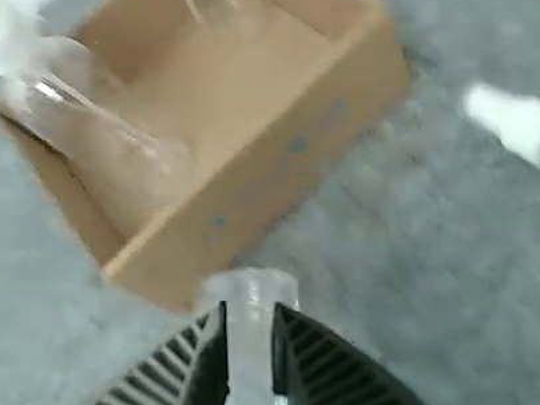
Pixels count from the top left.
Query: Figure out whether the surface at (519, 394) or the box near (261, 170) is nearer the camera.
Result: surface at (519, 394)
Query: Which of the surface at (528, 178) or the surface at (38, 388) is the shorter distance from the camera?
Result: surface at (528, 178)
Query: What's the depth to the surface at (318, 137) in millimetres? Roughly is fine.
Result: 256
